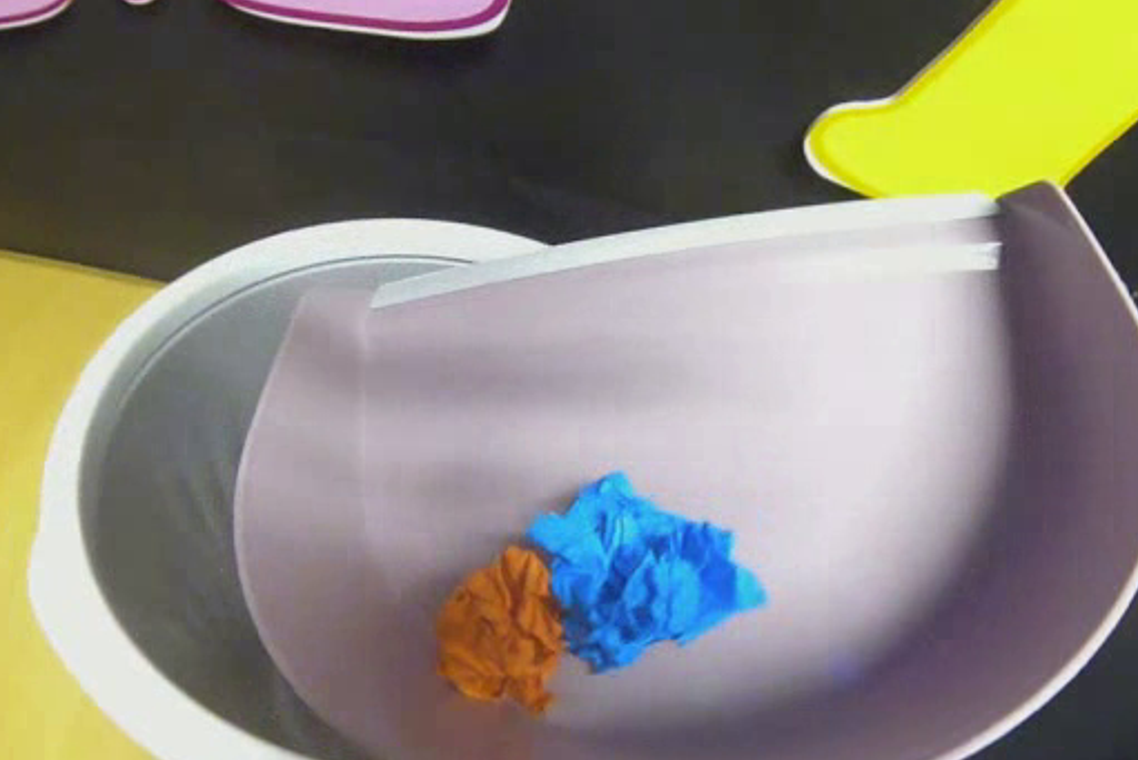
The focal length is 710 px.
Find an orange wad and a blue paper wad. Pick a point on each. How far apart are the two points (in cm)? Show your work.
Orange wad: at (499, 627), depth ~ 16.3 cm
Blue paper wad: at (633, 573), depth ~ 16.2 cm
Difference across the image ~ 3.6 cm
Depth difference = 16.3 - 16.2 = 0.1 cm
Straight-line distance = sqrt(difference across the image**2 + depth difference**2) = sqrt(3.6**2 + 0.1**2) = 3.6 cm
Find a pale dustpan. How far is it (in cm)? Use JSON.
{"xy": [829, 400], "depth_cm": 16.7}
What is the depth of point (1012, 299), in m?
0.161
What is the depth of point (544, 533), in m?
0.168
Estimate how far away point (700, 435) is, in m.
0.172
